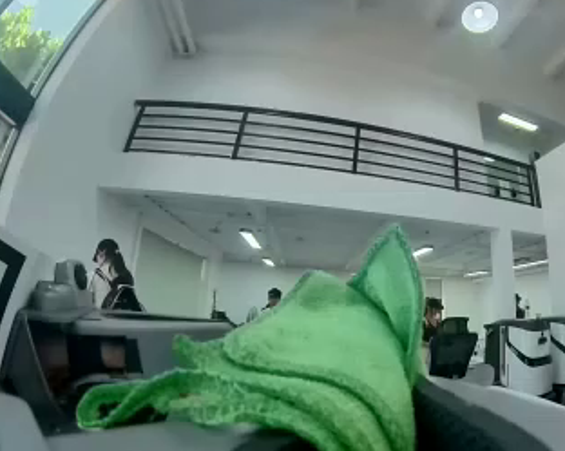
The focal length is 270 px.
1. For this image, is the camera closer to pixel (524, 330) or not, when compared with pixel (187, 154)?
yes
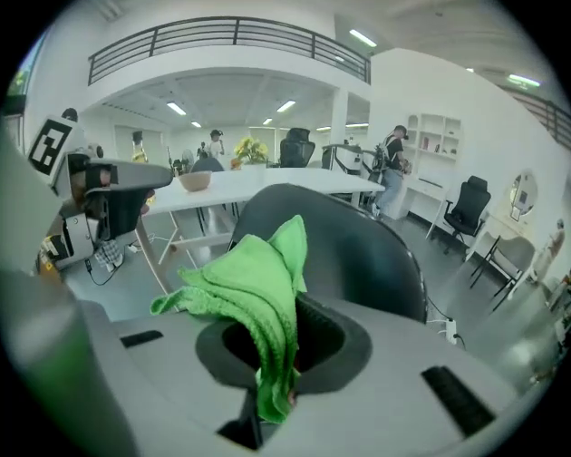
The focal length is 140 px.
2. For this image, is the camera closer to pixel (237, 151) or not, when compared with pixel (211, 158)?
yes
